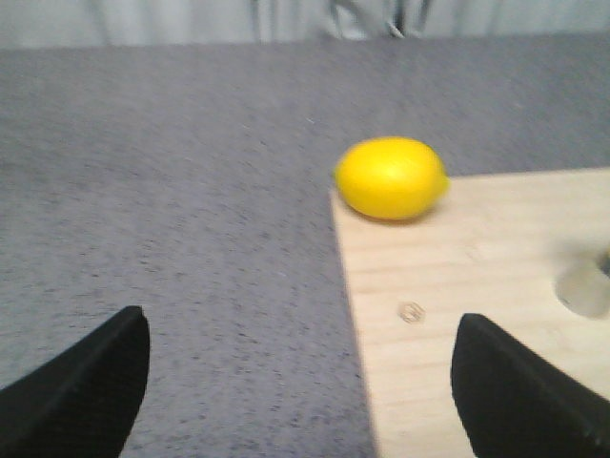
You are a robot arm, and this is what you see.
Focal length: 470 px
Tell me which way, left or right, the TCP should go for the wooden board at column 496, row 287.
right
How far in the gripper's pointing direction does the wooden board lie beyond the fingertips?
20.8 centimeters
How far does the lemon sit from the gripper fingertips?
25.0 centimeters
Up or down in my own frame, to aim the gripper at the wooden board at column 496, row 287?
down
